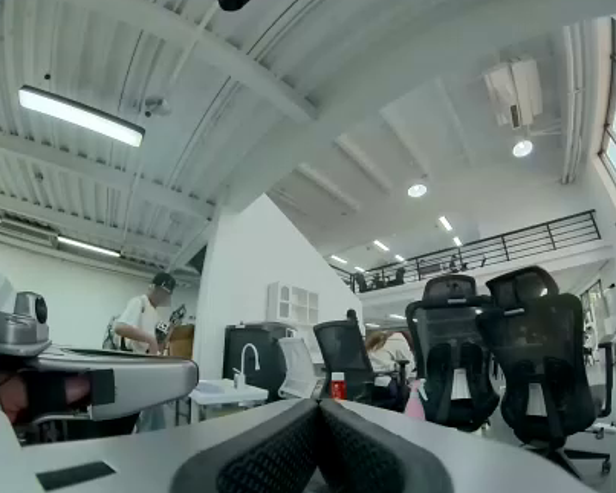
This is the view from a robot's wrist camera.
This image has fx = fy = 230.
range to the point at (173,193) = 2.70 m
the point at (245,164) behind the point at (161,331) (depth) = 0.73 m
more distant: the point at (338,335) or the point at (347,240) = the point at (347,240)
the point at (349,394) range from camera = 1.28 m
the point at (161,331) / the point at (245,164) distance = 1.80 m
